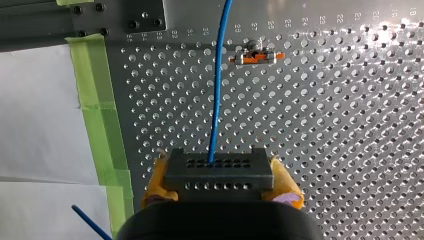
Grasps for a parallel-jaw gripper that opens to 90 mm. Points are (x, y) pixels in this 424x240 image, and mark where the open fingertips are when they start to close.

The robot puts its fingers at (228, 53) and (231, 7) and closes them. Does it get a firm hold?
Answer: No

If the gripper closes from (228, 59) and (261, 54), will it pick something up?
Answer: No

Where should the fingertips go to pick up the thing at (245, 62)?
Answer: [[258, 35], [258, 74]]

